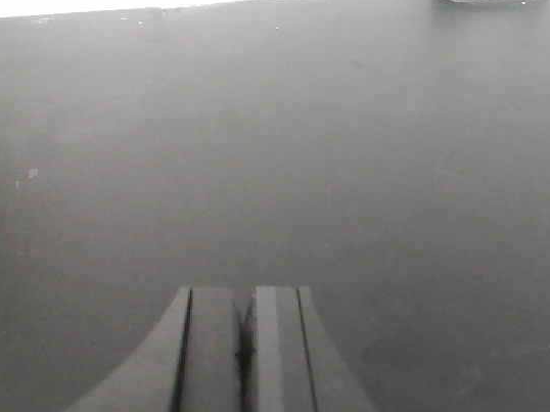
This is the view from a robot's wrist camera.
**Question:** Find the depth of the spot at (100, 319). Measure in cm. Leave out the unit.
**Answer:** 29.5

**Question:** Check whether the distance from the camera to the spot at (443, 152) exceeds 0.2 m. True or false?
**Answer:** true

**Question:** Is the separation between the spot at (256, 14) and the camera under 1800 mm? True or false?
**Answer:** true

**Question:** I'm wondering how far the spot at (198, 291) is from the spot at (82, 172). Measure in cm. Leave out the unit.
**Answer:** 34.8

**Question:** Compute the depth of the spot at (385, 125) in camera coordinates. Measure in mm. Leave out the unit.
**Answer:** 466

